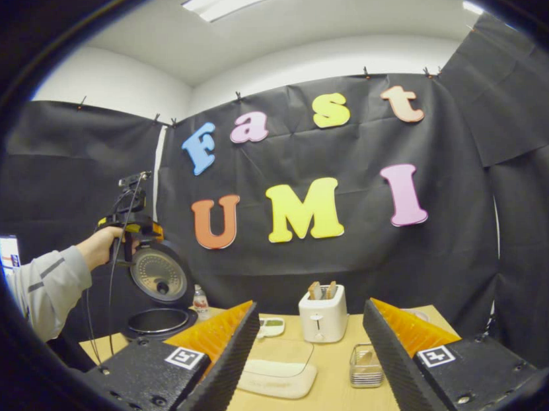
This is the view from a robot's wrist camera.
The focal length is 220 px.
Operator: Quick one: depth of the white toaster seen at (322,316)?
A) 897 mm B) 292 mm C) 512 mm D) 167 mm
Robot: C) 512 mm
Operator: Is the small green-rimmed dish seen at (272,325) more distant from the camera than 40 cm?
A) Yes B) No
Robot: A) Yes
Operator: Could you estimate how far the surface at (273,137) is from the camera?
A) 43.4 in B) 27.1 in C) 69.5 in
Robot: A) 43.4 in
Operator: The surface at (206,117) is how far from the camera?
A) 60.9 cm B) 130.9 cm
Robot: B) 130.9 cm
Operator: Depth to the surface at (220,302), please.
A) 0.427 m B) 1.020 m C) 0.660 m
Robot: B) 1.020 m
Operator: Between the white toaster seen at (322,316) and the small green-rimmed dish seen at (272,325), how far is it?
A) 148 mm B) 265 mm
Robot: B) 265 mm
